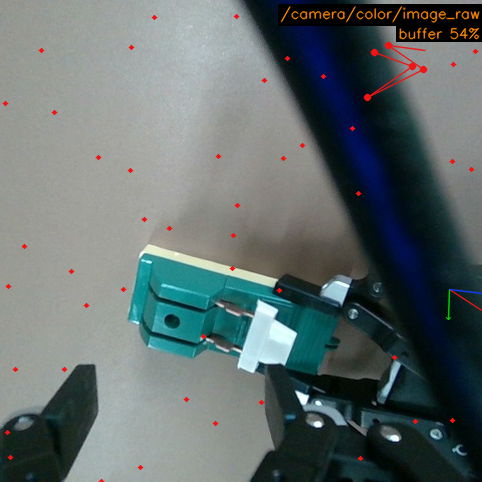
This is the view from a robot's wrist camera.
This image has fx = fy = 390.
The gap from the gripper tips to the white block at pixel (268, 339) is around 62 millimetres.
